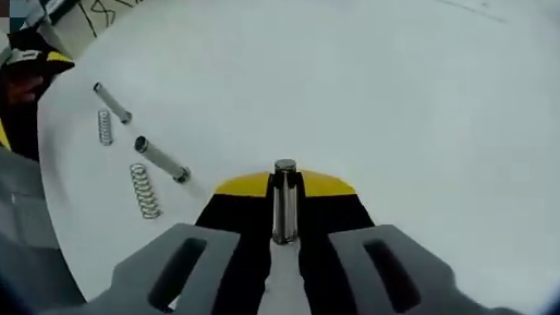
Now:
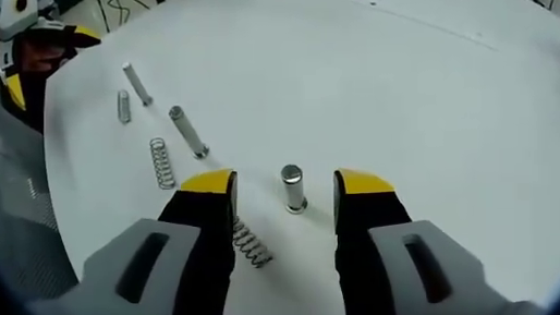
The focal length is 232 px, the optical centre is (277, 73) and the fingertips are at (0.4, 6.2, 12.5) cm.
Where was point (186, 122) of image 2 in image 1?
[156, 151]
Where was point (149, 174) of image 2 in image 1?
[133, 203]
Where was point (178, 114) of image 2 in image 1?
[143, 146]
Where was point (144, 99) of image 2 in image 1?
[122, 117]
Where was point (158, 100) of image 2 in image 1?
[137, 117]
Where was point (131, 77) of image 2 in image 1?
[105, 98]
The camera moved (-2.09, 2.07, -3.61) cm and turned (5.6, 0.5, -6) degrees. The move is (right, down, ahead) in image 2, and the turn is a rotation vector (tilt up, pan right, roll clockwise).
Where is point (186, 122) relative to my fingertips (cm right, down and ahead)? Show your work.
Match in image 1: (156, 151)
Lens distortion: too large to triangulate
Depth: about 16.8 cm
Right of the camera: about -7.0 cm
Down from the camera: about 3.8 cm
From the fingertips = (right, down, depth) - fingertips = (-7.0, 3.8, 16.8) - (0.4, 6.2, 12.5) = (-7.4, -2.4, 4.3) cm
Is that point where the fingertips would close? no
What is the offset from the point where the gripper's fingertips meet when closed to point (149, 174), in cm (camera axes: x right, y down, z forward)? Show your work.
Match in image 1: (133, 203)
Lens distortion: too large to triangulate
Depth: about 17.8 cm
Right of the camera: about -11.9 cm
Down from the camera: about 9.5 cm
From the fingertips = (right, down, depth) - fingertips = (-11.9, 9.5, 17.8) - (0.4, 6.2, 12.5) = (-12.3, 3.3, 5.3) cm
Is that point where the fingertips would close? no
